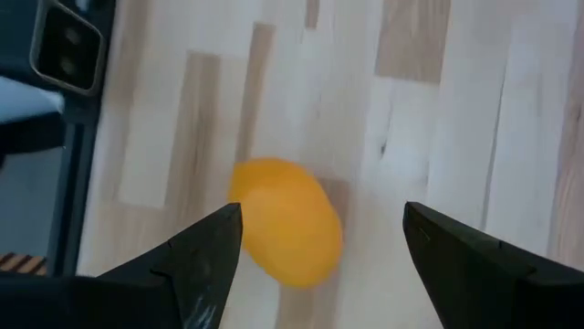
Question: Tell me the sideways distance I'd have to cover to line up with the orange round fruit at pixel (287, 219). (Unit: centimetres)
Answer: 1.5 cm to the left, more or less.

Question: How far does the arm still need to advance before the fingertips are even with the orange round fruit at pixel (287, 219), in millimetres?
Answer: Estimated 41 mm.

